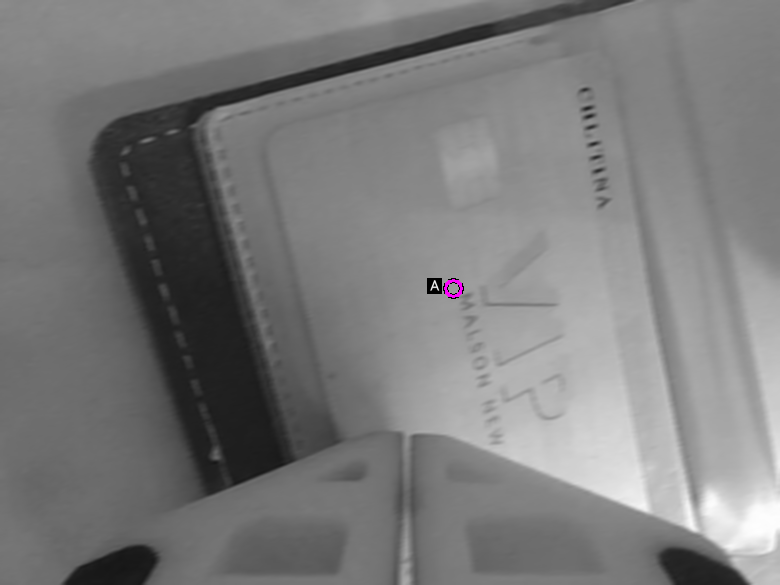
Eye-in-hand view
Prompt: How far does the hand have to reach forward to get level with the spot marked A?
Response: approx. 1.6 cm

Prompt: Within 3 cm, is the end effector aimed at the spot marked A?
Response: yes

